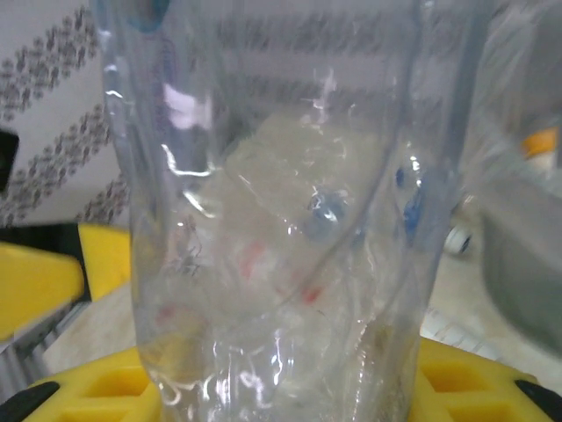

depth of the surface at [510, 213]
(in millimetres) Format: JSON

{"answer_mm": 217}

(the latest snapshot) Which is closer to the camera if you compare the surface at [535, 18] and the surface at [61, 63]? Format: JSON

{"answer": "surface at [535, 18]"}

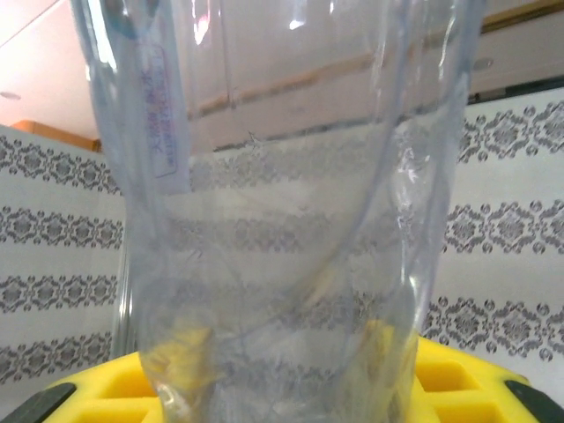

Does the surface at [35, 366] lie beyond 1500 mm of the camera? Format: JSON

{"answer": false}

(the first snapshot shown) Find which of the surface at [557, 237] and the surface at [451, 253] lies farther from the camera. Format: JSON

{"answer": "surface at [451, 253]"}

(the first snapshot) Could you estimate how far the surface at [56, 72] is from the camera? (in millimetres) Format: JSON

{"answer_mm": 598}

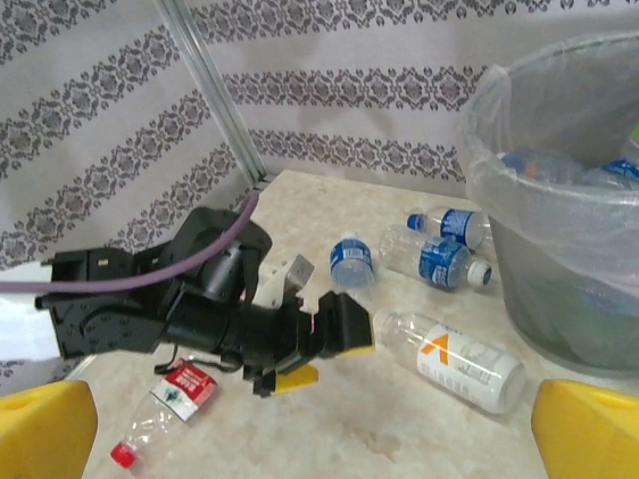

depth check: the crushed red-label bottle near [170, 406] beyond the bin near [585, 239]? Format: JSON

{"answer": true}

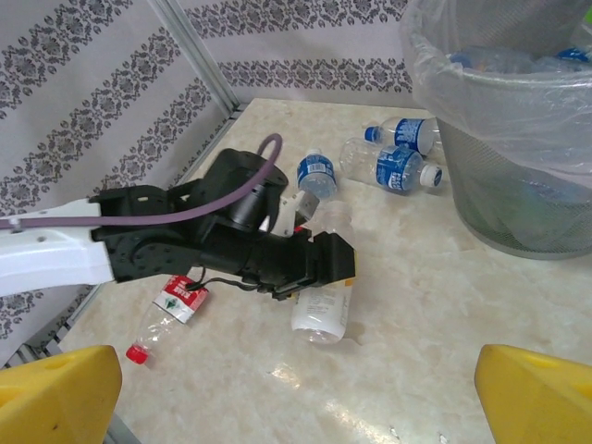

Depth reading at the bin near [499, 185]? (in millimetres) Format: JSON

{"answer_mm": 370}

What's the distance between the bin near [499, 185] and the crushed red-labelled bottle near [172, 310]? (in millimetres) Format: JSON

{"answer_mm": 493}

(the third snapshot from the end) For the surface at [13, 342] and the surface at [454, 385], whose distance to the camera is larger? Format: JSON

{"answer": "surface at [13, 342]"}

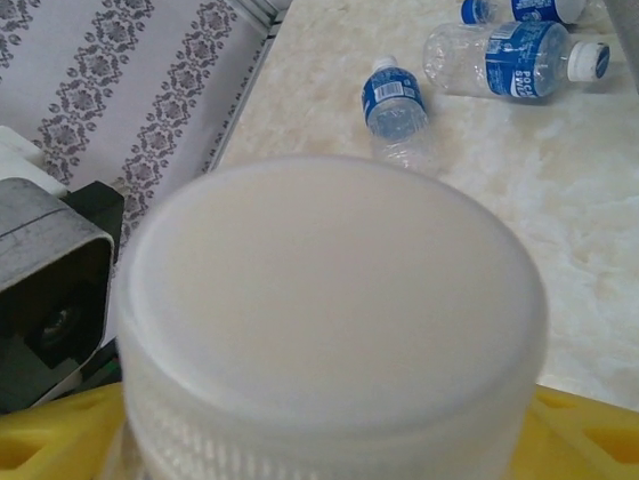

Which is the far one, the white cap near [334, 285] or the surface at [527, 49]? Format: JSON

{"answer": "surface at [527, 49]"}

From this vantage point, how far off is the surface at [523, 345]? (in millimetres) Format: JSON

{"answer_mm": 64}

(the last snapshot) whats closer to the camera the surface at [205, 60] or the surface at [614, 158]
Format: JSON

{"answer": "surface at [614, 158]"}

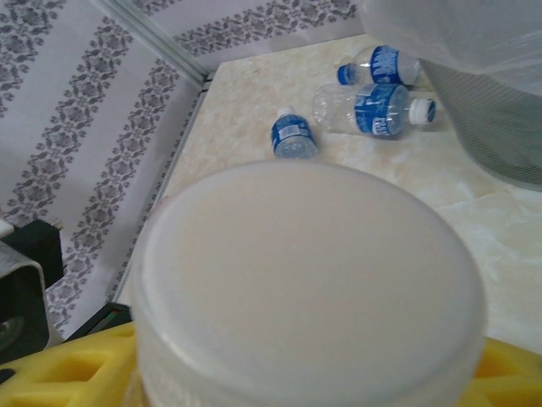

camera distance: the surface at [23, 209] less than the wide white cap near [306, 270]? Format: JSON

{"answer": false}

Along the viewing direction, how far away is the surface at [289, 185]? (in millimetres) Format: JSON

{"answer_mm": 76}

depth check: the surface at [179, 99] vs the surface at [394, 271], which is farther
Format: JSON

{"answer": "surface at [179, 99]"}

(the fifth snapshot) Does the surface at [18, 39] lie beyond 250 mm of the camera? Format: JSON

{"answer": true}

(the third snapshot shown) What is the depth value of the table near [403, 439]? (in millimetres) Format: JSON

{"answer_mm": 517}

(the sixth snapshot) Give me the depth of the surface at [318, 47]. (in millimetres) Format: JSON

{"answer_mm": 607}

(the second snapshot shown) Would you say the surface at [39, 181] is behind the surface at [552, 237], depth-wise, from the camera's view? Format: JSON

{"answer": true}

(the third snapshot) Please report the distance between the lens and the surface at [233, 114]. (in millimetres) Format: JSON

{"answer_mm": 973}

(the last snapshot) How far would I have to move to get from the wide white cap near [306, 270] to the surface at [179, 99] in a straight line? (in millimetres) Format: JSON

{"answer_mm": 871}

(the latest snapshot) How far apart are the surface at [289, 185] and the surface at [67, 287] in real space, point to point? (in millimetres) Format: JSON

{"answer_mm": 814}

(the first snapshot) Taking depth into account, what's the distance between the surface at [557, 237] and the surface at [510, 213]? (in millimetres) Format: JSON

{"answer_mm": 28}

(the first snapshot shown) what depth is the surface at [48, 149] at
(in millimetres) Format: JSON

{"answer_mm": 630}

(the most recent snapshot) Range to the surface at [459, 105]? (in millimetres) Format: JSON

{"answer_mm": 269}

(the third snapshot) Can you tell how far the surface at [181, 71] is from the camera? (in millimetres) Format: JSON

{"answer_mm": 882}

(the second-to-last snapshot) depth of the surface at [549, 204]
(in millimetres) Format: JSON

{"answer_mm": 383}

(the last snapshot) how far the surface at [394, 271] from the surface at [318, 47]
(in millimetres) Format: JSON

{"answer_mm": 629}

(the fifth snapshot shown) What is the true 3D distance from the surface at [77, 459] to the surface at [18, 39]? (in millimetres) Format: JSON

{"answer_mm": 731}

